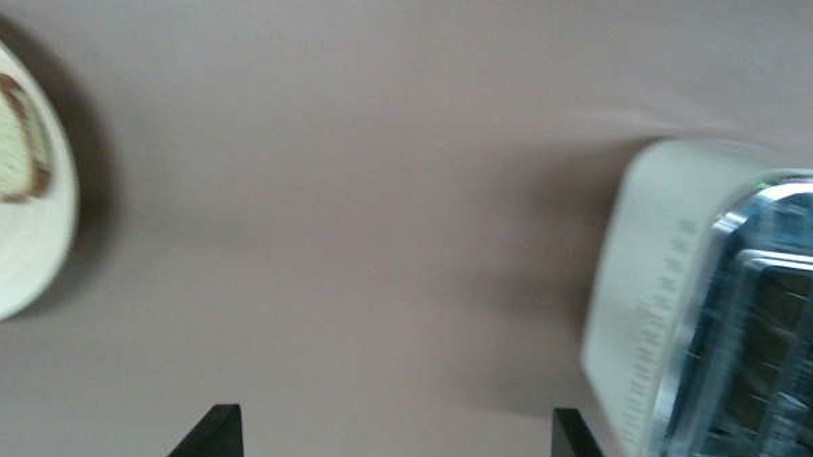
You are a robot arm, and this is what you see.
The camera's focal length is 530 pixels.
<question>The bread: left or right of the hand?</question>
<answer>left</answer>
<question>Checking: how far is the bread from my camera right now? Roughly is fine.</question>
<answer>16 inches</answer>
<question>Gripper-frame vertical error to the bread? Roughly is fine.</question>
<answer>up: 4 inches</answer>
